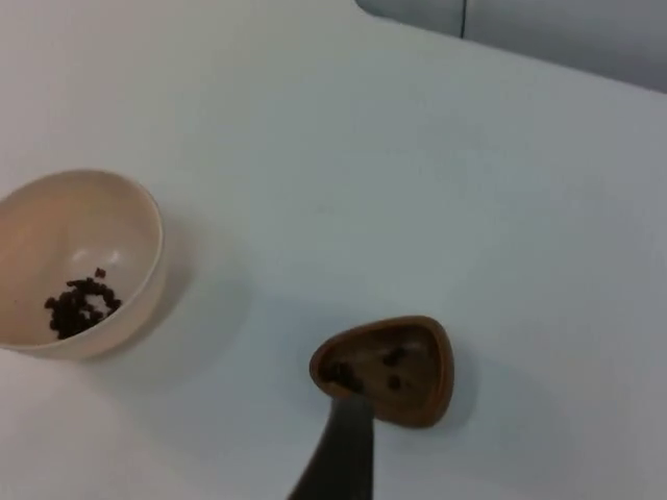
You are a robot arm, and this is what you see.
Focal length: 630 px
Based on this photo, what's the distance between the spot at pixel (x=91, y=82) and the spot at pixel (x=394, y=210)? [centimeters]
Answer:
approximately 33.7 centimetres
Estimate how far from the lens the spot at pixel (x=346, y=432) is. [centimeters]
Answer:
approximately 10.0 centimetres
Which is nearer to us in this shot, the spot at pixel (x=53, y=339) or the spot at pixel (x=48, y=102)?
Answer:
the spot at pixel (x=53, y=339)
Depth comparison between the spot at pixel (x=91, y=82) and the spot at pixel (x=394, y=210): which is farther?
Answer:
the spot at pixel (x=91, y=82)
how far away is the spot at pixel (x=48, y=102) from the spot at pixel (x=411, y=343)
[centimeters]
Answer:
approximately 42.9 centimetres
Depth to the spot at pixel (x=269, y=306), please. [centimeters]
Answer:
approximately 47.4 centimetres
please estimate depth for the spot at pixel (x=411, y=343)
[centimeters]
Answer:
approximately 43.7 centimetres
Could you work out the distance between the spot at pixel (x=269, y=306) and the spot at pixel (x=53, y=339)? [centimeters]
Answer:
approximately 15.9 centimetres
